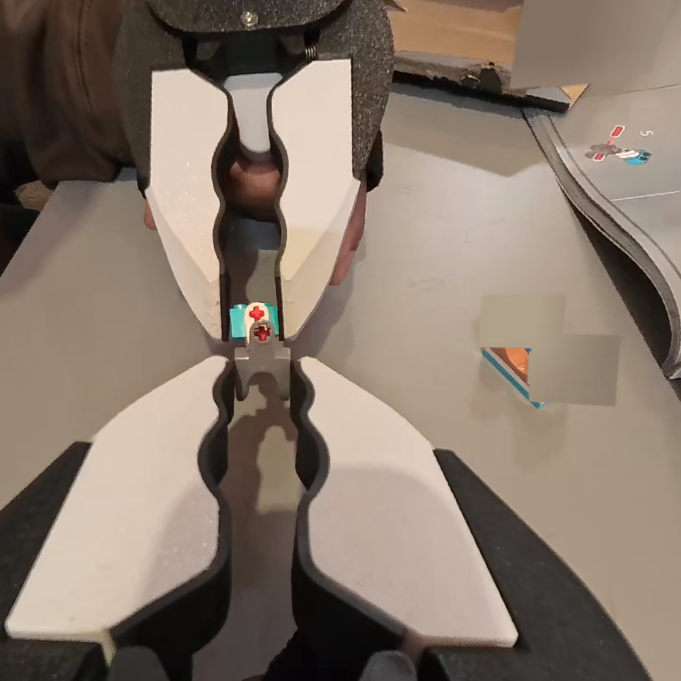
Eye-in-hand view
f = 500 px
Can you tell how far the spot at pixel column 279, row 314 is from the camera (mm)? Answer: Close to 164 millimeters.
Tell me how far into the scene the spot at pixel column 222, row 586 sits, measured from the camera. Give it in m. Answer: 0.068 meters or so.
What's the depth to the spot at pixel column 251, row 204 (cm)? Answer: Its depth is about 22.7 centimeters.
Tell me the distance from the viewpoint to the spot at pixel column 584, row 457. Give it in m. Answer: Roughly 0.197 meters from the viewpoint.
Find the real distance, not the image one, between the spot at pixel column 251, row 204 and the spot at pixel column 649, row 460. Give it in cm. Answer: Straight line: 18.7 centimeters.
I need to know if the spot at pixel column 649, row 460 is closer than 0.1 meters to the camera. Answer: No.
